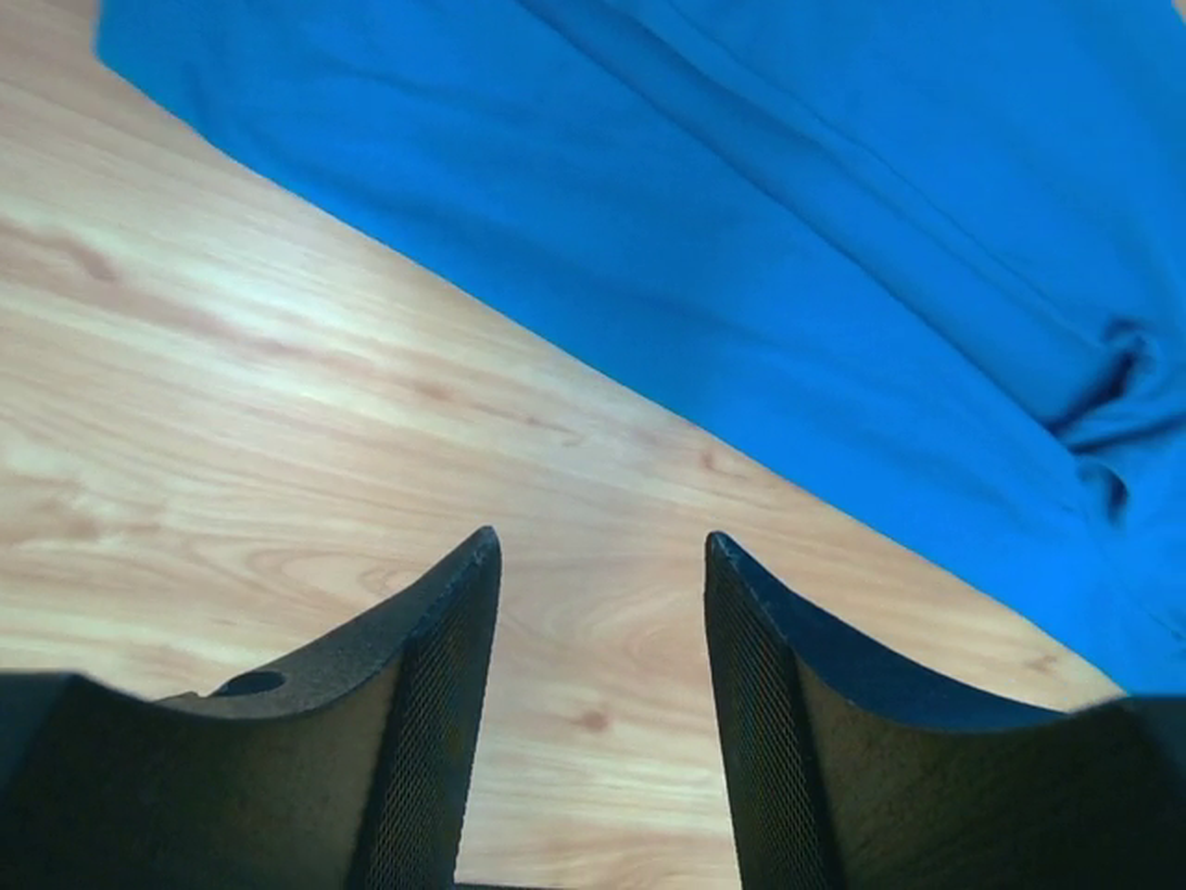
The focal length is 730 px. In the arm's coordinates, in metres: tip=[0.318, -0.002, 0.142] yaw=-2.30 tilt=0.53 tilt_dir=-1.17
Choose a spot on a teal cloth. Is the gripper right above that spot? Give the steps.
Teal cloth: pixel (779, 206)
Going straight down, the gripper lands at: (518, 374)
Error right in the image ≈ 0.097 m
Error up in the image ≈ 0.058 m
Image right, in the arm's axes = (cos(yaw), sin(yaw)) = (cos(-2.30), sin(-2.30)) = (-0.666, -0.746)
Image up, in the arm's axes = (-sin(yaw), cos(yaw)) = (0.746, -0.666)
Move = error right * image right + error up * image up = 0.097 * (-0.666, -0.746) + 0.058 * (0.746, -0.666) = (-0.021, -0.111) m
Goal = tip + move = (0.318, -0.002) + (-0.021, -0.111) = (0.297, -0.113) m
Length of the move = sqrt((-0.021)^2 + (-0.111)^2) = 0.113 m
Lined up (within 0.02 m)? 0.113 >= 0.02, so no
